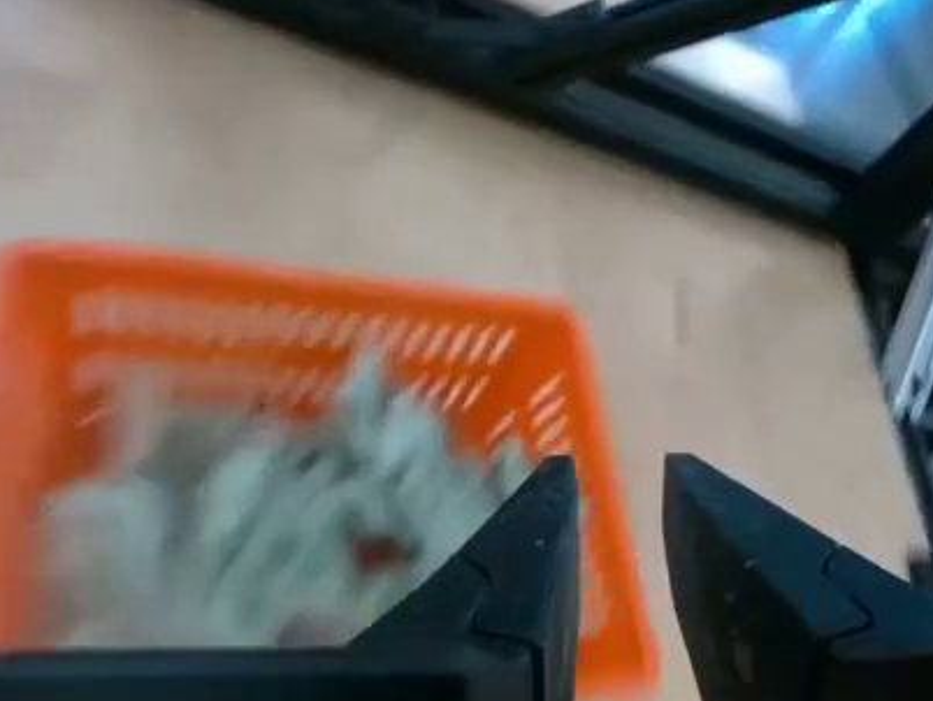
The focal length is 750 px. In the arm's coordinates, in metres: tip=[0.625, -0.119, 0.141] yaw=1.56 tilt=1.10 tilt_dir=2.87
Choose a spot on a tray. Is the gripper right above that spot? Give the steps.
Tray: pixel (261, 305)
Where the gripper would land: (367, 697)
Offset right in the picture ≈ -0.055 m
Offset up in the picture ≈ 0.078 m
Picture right, in the arm's axes = (cos(yaw), sin(yaw)) = (cos(1.56), sin(1.56)) = (0.011, 1.000)
Picture up, in the arm's axes = (-sin(yaw), cos(yaw)) = (-1.000, 0.011)
Move = offset right × picture right + offset up × picture up = -0.055 × (0.011, 1.000) + 0.078 × (-1.000, 0.011) = (-0.079, -0.054) m
Target = tip + move = (0.625, -0.119) + (-0.079, -0.054) = (0.546, -0.173) m
Distance to move = √((-0.079)² + (-0.054)²) = 0.096 m
Lined up (within 0.02 m)? 0.096 ≥ 0.02, so no
